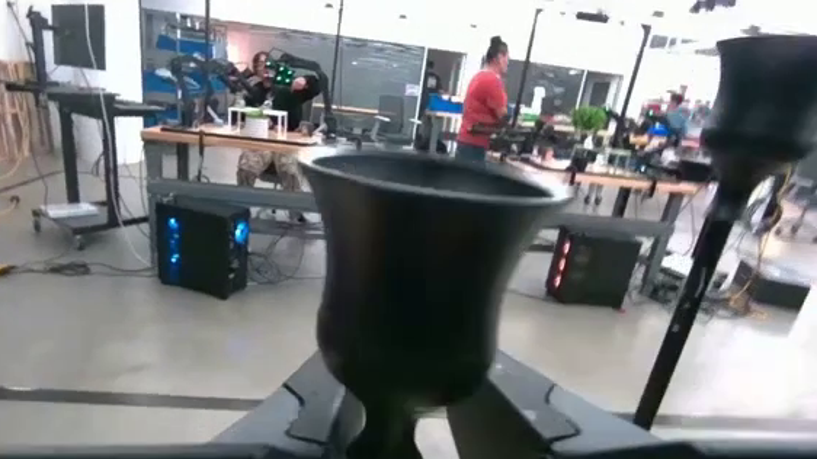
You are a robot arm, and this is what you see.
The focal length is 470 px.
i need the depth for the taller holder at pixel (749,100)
The depth is 4.5 inches.

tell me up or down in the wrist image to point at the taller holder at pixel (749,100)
Head up to aim at the taller holder at pixel (749,100).

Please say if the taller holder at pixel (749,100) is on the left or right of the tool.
It's right for the taller holder at pixel (749,100).

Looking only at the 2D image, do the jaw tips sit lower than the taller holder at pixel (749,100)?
Yes.

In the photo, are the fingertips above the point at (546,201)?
No.

